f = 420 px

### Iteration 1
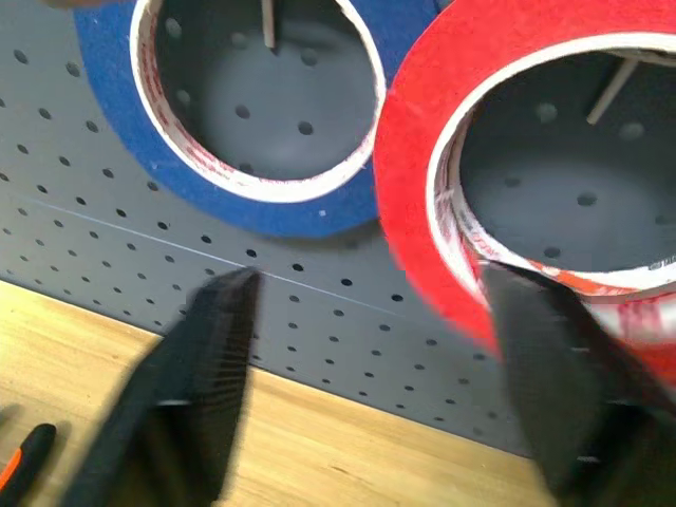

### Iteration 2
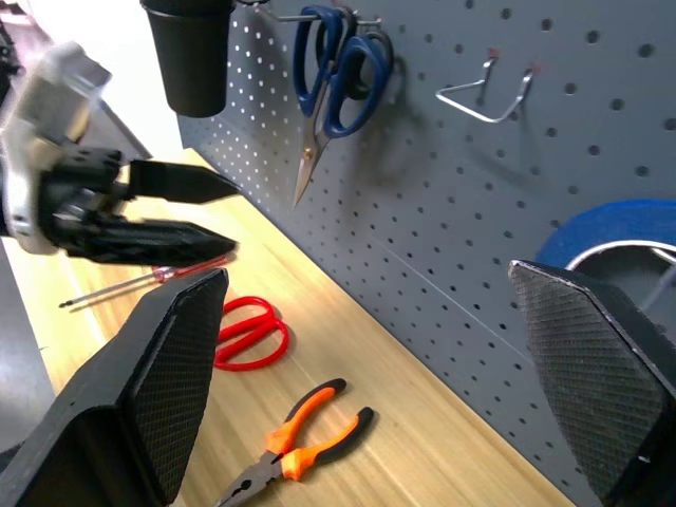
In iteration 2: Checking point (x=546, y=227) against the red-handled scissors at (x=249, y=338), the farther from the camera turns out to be the red-handled scissors at (x=249, y=338).
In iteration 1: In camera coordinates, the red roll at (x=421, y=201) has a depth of 4.9 inches.
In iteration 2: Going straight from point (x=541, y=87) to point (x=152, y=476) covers 9.5 inches.
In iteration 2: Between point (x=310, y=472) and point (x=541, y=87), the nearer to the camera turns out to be point (x=541, y=87).
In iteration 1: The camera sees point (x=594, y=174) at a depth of 5.1 inches.
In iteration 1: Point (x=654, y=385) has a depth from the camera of 2.4 inches.
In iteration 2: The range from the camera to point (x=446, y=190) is 11.9 inches.
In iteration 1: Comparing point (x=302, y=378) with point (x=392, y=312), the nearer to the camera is point (x=392, y=312).
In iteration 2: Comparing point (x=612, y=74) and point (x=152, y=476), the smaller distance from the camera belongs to point (x=152, y=476).
